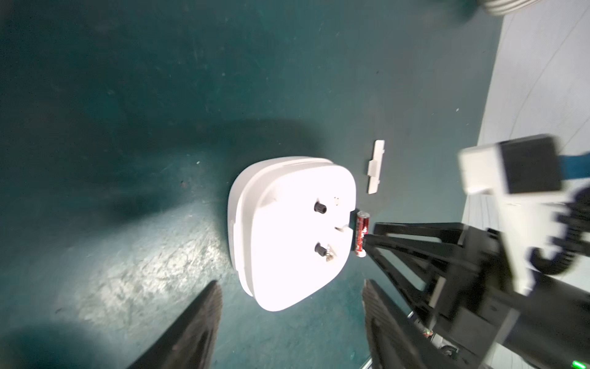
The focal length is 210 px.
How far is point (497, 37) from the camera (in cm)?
39.2
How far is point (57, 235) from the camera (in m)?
0.09
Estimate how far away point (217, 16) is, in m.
0.11
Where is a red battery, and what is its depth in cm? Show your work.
Location: (363, 216)
Endpoints: (359, 256), (363, 211)
Size in pixels = √((363 - 359)² + (256 - 211)²) = 45 px
Physical size ≈ 5.0 cm
Depth = focal length · physical size / size in pixels = 210 · 5.0 / 45 = 23.3 cm
